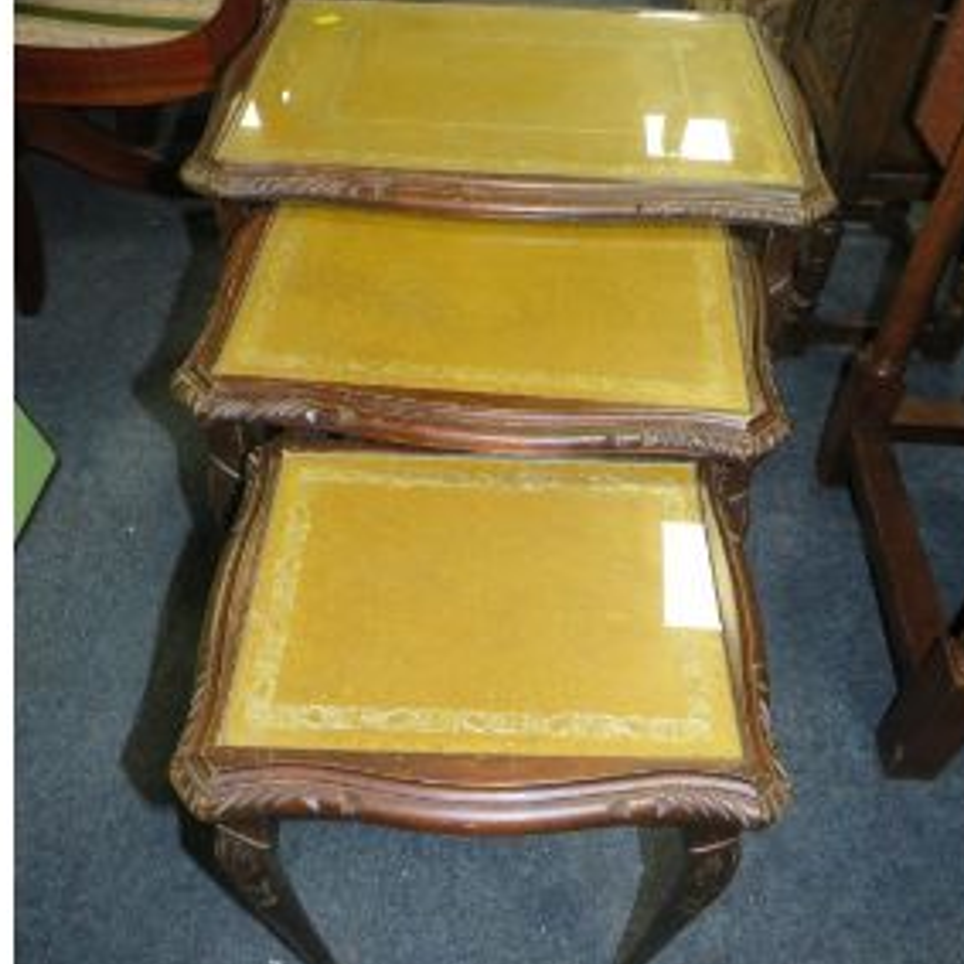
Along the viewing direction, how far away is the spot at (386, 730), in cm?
It's about 64.8cm away.

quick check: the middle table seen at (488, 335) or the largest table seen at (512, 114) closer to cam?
The closer one is the middle table.

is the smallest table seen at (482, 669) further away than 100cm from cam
No.

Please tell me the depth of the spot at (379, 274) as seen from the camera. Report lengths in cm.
Depth: 87.6cm.

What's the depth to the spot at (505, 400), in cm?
The camera is 78.6cm from the spot at (505, 400).

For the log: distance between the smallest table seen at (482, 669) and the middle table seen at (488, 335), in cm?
Roughly 27.3cm.

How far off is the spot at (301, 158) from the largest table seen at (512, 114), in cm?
18.9cm

